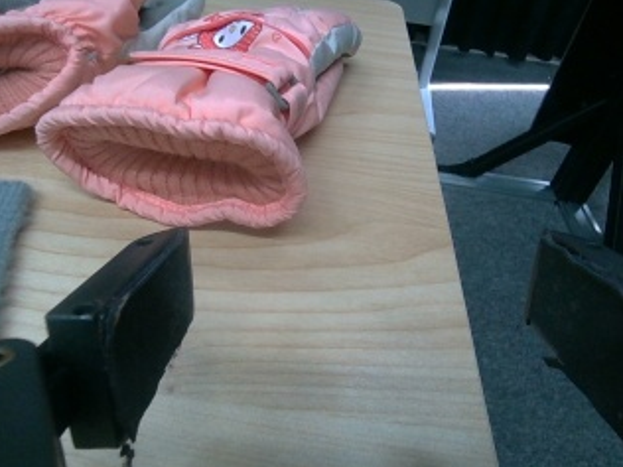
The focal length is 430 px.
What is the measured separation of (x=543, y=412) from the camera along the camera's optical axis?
0.777 metres

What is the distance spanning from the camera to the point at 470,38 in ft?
6.375

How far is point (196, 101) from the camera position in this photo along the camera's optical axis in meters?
0.143

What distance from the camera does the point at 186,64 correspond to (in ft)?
0.561

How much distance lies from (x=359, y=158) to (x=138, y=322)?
16.5 centimetres

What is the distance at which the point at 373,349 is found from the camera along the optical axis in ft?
0.456

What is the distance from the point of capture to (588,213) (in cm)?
120.2

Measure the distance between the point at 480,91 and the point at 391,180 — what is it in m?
1.723

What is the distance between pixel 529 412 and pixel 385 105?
74.3cm

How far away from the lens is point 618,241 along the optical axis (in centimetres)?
99.8

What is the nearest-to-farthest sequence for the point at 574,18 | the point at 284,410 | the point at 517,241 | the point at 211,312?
the point at 284,410
the point at 211,312
the point at 517,241
the point at 574,18

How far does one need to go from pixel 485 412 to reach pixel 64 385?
4.43 inches

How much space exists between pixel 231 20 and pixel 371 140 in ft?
0.316

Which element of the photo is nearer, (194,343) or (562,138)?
(194,343)

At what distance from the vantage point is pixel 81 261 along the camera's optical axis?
0.155m

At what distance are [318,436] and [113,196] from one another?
0.122m

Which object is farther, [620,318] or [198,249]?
[198,249]

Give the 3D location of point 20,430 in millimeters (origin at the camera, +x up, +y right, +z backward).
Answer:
(-22, -32, -48)

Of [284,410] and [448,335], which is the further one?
[448,335]

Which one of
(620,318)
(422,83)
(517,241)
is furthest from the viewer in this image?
(422,83)

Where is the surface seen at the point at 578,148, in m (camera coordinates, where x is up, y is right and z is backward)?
(0.233, 0.733, -1.160)

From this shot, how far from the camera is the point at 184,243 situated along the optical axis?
0.292 feet

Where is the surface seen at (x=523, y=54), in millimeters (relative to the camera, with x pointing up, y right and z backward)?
(829, 978, -1951)
